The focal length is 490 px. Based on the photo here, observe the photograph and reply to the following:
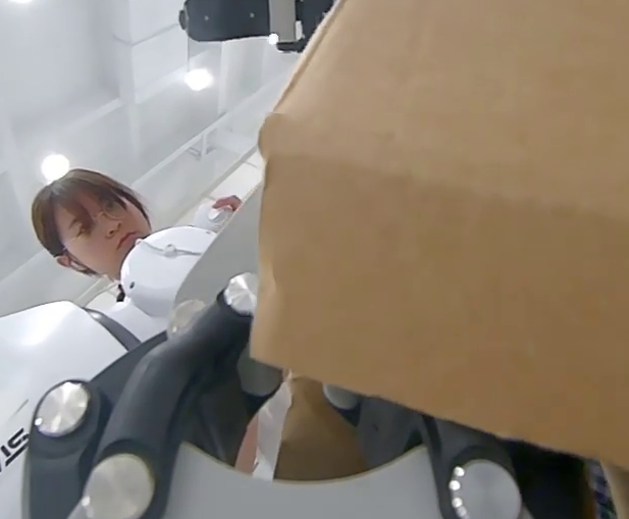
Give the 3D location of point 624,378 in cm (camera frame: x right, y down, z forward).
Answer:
(4.2, 1.6, 6.8)

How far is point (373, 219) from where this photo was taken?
71 millimetres

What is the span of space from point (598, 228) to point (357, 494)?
1.85 inches

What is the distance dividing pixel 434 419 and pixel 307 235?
0.107ft

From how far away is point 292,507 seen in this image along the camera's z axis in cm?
6.6

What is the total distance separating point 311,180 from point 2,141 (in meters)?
4.43

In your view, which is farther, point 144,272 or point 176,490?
point 144,272

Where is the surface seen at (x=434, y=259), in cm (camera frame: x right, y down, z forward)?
(1.7, 0.0, 7.0)

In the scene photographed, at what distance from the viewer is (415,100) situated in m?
0.08

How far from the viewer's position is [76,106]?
403.3 cm

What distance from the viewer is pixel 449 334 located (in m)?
0.07

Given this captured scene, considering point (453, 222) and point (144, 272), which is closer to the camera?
point (453, 222)

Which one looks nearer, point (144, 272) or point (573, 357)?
point (573, 357)

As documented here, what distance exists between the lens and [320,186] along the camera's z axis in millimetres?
71

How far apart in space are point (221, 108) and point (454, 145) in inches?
222.33

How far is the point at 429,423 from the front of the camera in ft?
0.25

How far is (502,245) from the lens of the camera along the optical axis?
0.224 feet

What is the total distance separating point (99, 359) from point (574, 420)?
404 mm

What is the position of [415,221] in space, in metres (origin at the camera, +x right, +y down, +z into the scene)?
(0.014, -0.005, 0.070)

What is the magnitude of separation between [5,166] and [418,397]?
4.52 m

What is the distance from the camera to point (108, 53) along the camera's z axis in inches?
158.03
